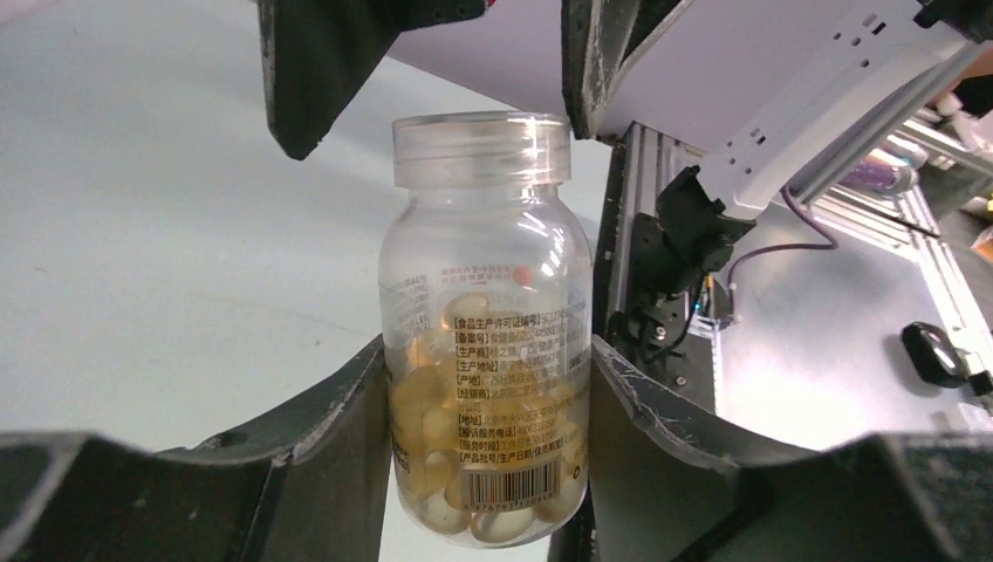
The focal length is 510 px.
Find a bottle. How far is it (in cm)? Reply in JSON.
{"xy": [484, 256], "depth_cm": 10.1}
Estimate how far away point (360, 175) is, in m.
0.570
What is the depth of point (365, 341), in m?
0.454
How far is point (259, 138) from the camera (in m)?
0.557
